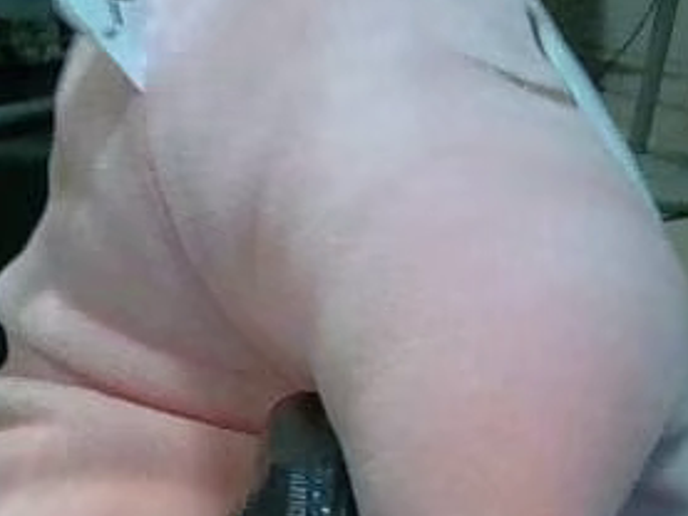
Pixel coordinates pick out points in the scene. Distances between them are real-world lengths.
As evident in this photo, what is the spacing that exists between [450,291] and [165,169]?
0.050 meters

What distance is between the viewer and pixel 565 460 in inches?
2.48

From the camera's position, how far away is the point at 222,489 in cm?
11.3

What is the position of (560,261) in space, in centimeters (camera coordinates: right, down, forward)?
(1.5, 0.0, 7.3)

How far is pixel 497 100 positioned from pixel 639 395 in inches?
1.63

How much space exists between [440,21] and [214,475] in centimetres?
5.8

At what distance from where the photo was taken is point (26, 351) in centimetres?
15.0

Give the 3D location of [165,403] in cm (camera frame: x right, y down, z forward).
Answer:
(-2.2, 1.8, 12.5)

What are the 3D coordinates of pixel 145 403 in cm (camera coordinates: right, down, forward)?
(-2.5, 1.8, 12.7)

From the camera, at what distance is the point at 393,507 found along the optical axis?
0.207 ft

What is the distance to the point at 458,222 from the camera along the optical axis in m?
0.080

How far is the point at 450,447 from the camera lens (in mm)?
64

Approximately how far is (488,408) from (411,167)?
0.032 meters

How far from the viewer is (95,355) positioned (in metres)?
0.132

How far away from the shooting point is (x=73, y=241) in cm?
13.9

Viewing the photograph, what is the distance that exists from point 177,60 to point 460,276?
0.060 meters

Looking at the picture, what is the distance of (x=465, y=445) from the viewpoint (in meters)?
0.064
